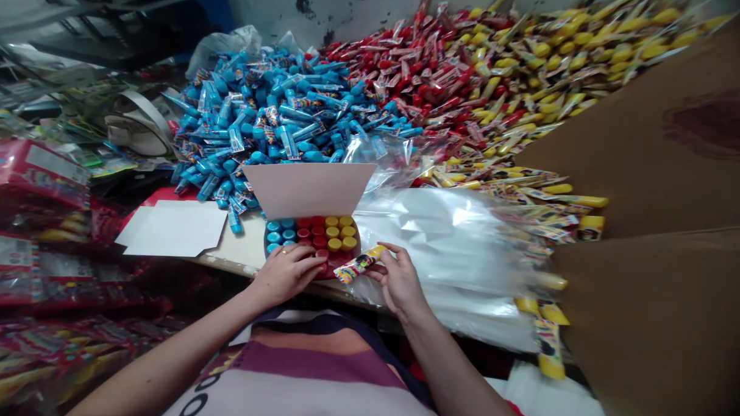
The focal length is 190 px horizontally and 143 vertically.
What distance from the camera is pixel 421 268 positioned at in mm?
444

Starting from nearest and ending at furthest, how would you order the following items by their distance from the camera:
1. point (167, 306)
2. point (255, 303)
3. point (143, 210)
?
point (255, 303)
point (143, 210)
point (167, 306)

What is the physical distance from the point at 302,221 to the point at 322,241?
0.218 ft

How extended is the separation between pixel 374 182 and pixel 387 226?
0.475ft

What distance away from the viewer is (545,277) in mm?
462

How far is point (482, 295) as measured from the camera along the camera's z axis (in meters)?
0.437

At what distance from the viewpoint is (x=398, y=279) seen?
300 millimetres

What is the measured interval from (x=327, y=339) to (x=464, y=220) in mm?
409

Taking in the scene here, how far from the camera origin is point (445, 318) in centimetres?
42.4

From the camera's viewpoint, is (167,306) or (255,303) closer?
(255,303)

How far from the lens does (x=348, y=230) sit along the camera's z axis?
0.385m

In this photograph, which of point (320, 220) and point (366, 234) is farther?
point (366, 234)

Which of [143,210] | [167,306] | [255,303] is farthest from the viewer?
[167,306]

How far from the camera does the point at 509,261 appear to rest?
47.4 cm

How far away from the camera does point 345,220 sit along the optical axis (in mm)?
393

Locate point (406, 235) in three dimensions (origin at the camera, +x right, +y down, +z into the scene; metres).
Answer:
(0.074, 0.083, 0.479)

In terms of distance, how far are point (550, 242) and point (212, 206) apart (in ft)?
2.539

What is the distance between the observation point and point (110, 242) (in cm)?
27.6

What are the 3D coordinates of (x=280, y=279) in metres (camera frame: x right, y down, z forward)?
(-0.124, 0.135, 0.245)

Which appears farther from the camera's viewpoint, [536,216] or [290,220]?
[536,216]

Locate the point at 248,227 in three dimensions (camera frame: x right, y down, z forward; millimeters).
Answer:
(-308, 69, 426)

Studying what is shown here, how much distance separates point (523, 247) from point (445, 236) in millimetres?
131

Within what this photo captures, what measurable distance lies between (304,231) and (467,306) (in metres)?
0.351
